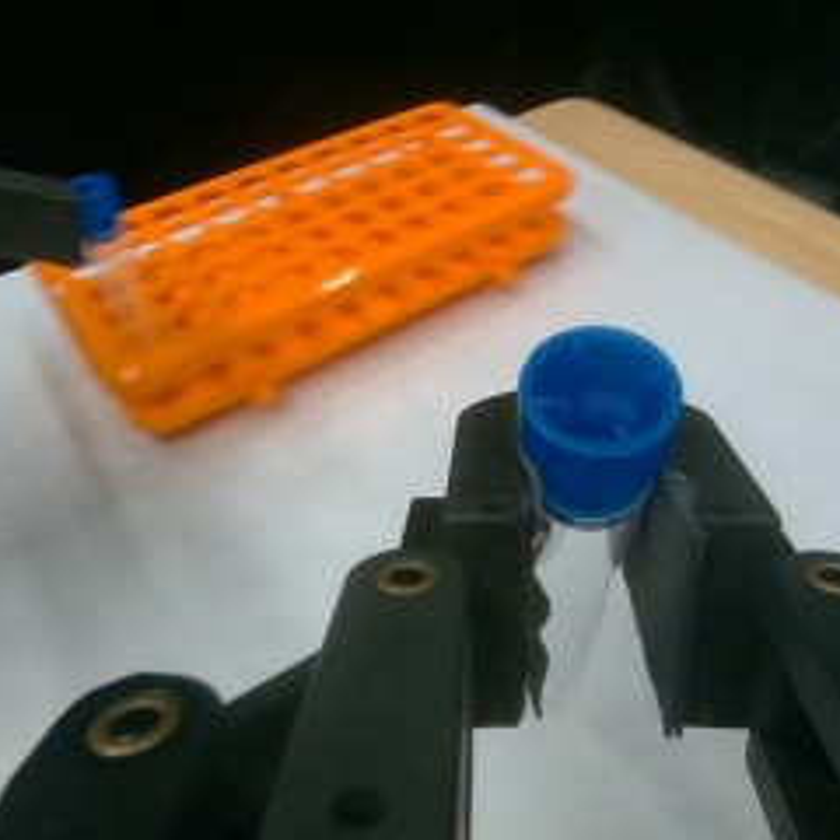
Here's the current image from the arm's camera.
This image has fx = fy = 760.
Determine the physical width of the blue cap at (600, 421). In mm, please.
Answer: 16 millimeters
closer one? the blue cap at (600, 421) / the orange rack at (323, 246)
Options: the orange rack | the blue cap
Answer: the blue cap
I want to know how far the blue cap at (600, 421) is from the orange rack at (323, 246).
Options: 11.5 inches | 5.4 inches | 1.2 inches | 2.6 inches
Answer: 11.5 inches
